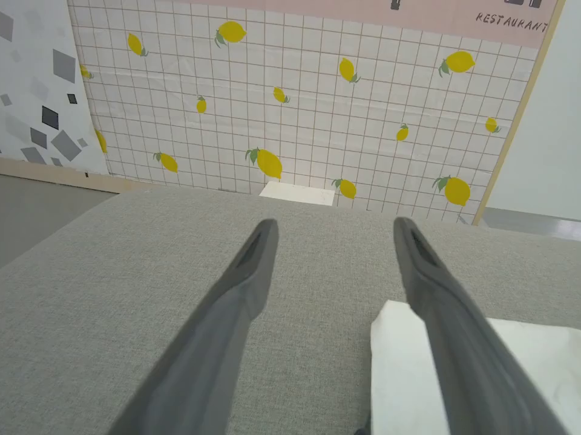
| lemon-patterned tiled panel position in the image | x=301, y=91 |
| depth at the surface at x=384, y=109 | 787mm |
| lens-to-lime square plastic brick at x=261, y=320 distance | Not in this picture |
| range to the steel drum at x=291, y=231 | Not in view |
| the surface at x=580, y=196 distance from viewpoint | 937mm |
